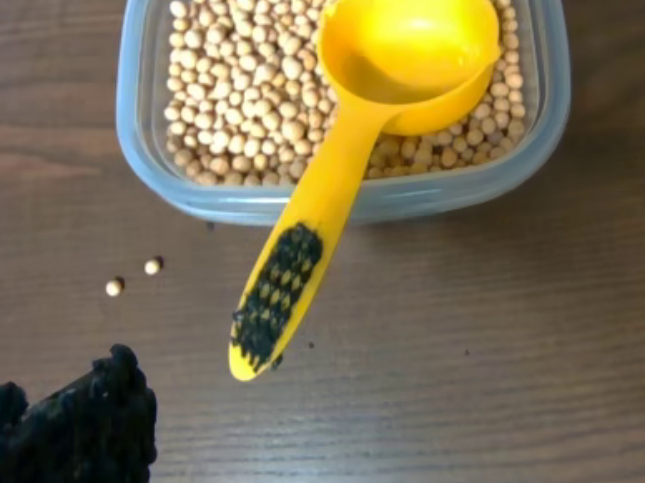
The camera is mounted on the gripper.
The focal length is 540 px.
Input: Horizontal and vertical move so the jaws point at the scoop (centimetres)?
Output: right: 0.3, up: 3.9
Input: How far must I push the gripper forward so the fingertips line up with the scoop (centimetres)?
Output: 15.0
